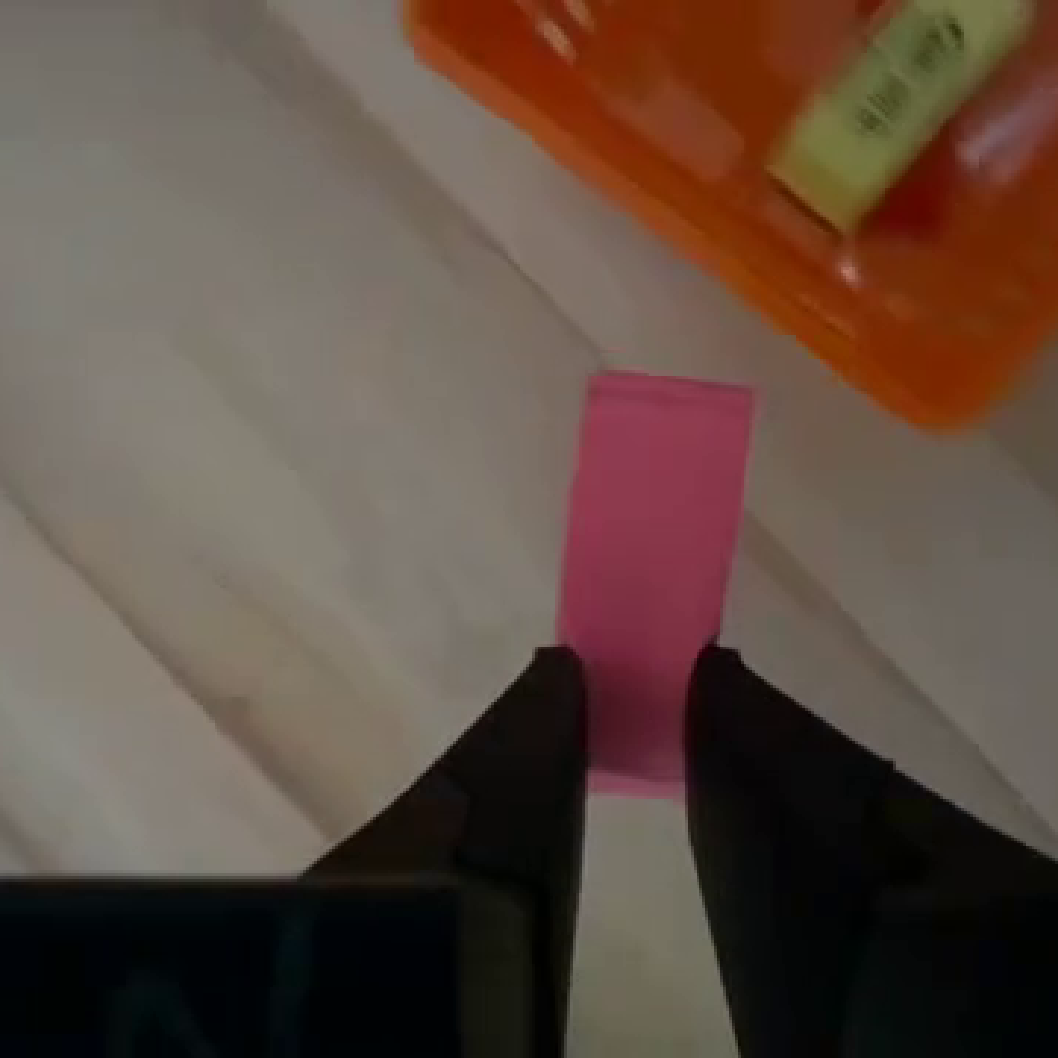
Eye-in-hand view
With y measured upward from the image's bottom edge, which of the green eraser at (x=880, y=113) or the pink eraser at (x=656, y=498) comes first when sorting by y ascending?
the pink eraser
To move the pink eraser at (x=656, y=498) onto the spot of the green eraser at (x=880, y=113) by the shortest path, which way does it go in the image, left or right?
right
